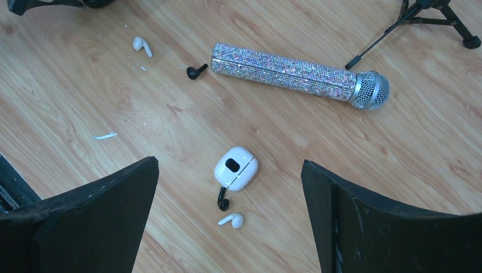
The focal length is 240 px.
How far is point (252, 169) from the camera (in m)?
0.304
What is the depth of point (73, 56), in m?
0.340
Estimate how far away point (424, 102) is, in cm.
34.8
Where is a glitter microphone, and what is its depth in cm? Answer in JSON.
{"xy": [358, 88], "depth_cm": 30.2}
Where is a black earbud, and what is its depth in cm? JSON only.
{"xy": [223, 202], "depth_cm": 30.8}
